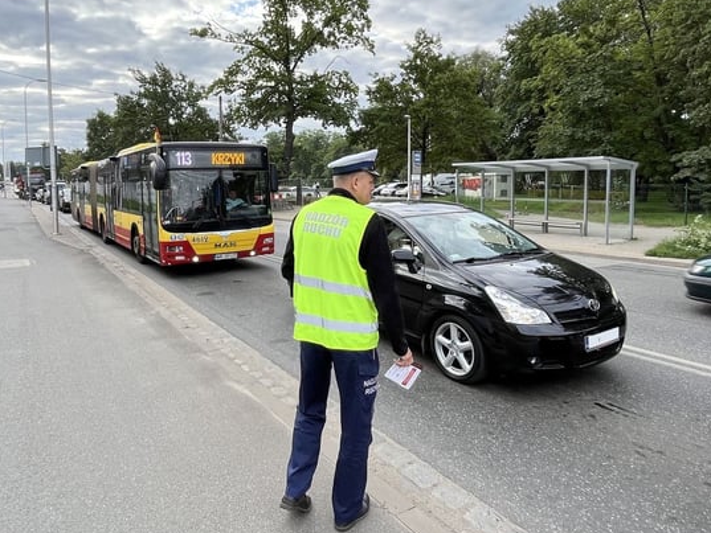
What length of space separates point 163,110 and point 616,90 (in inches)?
1483

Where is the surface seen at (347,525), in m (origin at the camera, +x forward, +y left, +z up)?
(2.75, 0.04, -1.25)

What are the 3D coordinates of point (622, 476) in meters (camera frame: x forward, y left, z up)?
(3.27, -1.56, -1.22)

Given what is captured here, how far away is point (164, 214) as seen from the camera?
401 inches

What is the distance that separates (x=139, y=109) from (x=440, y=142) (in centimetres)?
2852

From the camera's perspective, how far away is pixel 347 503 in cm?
275

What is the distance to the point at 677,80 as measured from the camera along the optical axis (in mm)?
26872

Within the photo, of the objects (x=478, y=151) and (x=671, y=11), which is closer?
(x=671, y=11)

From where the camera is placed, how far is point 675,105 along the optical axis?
27.6 m

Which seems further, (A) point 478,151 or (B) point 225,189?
(A) point 478,151

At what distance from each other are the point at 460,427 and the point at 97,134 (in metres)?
80.2

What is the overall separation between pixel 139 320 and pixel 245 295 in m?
2.04

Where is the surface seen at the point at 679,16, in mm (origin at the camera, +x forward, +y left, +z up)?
(24482, -14886, 11496)

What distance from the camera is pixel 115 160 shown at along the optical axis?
547 inches

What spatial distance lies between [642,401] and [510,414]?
111cm

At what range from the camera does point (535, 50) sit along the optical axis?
1318 inches

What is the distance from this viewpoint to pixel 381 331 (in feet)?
20.1

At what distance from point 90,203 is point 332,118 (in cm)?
1928

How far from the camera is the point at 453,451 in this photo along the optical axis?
3604 millimetres

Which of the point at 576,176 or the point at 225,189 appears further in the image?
the point at 576,176

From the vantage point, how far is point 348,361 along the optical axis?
266 centimetres

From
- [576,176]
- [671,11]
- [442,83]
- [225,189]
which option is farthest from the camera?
[442,83]

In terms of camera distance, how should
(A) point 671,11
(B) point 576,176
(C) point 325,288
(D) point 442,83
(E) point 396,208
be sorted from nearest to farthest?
(C) point 325,288 < (E) point 396,208 < (B) point 576,176 < (A) point 671,11 < (D) point 442,83
